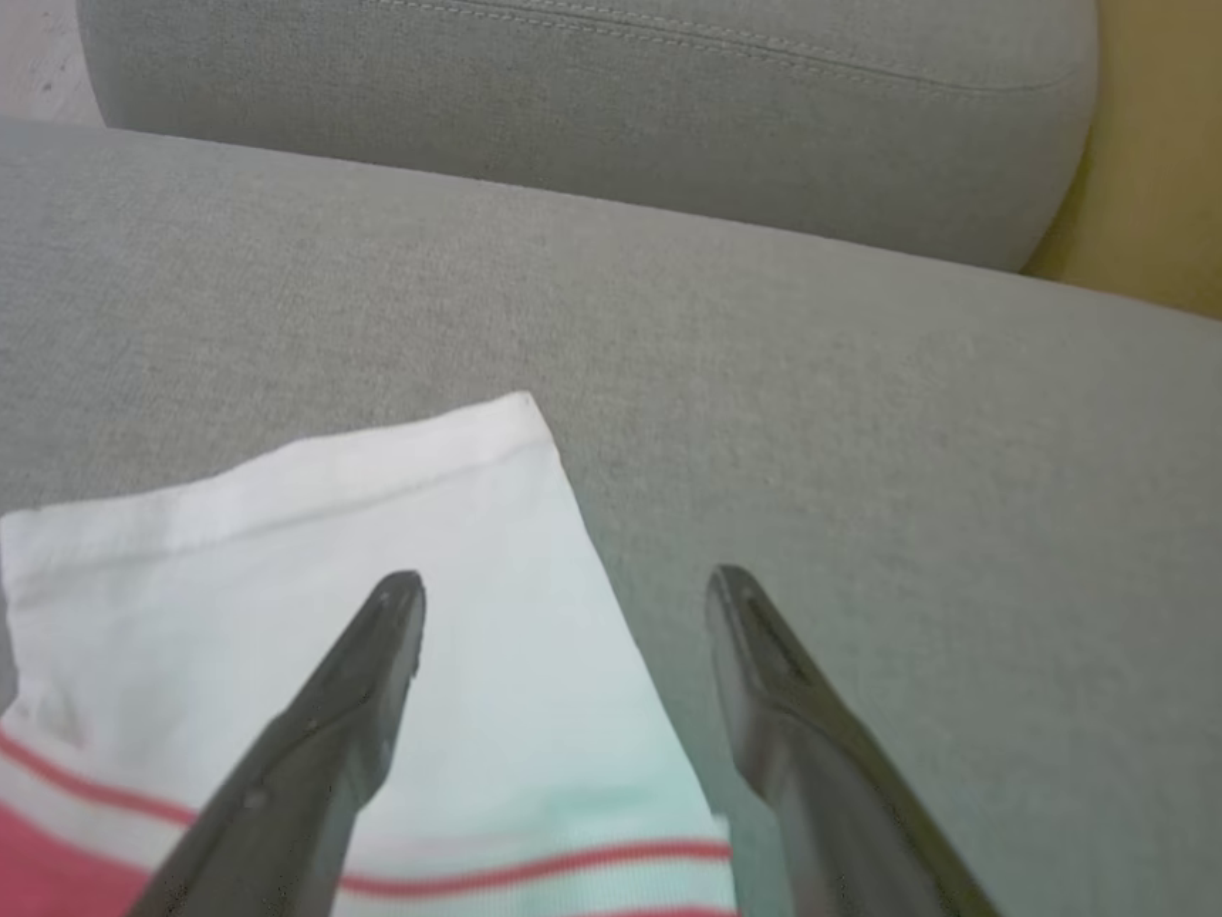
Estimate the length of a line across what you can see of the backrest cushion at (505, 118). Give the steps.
Physical size ≈ 54.1 cm
Edge pixels: (105, 118), (1091, 118)
Size in the image = 1091 − 105 = 986 px
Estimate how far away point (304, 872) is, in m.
0.066
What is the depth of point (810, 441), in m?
0.196
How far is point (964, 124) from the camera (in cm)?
33.9
